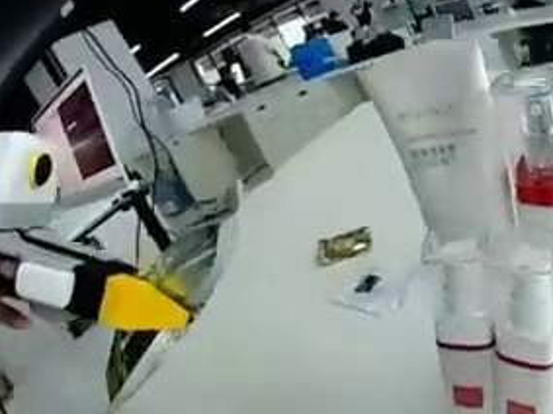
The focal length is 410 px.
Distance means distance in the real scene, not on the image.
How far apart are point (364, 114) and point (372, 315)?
840 millimetres

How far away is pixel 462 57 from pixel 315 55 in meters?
2.872

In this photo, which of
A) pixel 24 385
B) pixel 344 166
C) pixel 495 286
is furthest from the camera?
pixel 344 166

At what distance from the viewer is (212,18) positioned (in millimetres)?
5217

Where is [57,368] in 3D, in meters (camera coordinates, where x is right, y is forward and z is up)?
(-0.300, 0.481, -0.219)

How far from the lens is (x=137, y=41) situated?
16.675 feet

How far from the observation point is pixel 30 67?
0.642 meters

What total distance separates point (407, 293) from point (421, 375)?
9.6cm

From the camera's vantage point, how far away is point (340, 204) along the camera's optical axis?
1.909ft

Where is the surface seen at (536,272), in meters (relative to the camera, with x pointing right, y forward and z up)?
(0.090, 0.119, -0.016)

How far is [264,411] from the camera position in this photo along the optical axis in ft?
0.899

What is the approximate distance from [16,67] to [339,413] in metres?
0.755

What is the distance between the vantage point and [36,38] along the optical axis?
0.568 metres

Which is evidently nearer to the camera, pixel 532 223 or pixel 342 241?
pixel 532 223

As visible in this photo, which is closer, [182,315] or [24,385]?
[182,315]

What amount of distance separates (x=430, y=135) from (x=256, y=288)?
1.051ft

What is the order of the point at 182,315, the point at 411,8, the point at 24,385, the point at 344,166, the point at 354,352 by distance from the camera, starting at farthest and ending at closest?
the point at 411,8
the point at 344,166
the point at 24,385
the point at 354,352
the point at 182,315

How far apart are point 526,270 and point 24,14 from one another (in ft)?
2.436

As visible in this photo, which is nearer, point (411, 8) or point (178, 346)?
point (178, 346)

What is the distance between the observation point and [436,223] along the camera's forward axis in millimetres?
195

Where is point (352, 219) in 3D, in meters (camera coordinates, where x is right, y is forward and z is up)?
(0.096, 0.515, -0.013)

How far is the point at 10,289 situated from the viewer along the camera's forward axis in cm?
21.1

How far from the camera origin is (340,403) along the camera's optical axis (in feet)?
0.833
